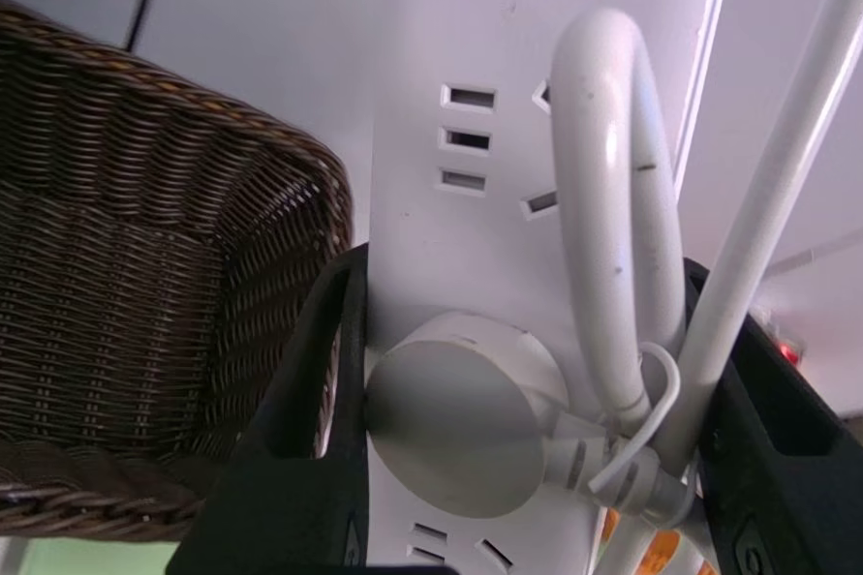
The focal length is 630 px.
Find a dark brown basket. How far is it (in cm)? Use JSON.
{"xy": [102, 217], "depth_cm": 34.7}
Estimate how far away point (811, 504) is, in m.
0.075
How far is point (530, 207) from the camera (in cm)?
10.2
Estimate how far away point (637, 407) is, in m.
0.096
